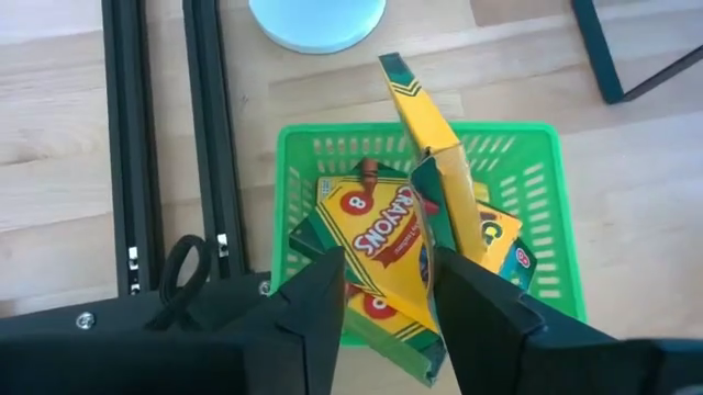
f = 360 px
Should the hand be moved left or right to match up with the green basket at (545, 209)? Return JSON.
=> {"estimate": "right"}
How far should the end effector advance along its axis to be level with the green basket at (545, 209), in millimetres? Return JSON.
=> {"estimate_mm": 90}
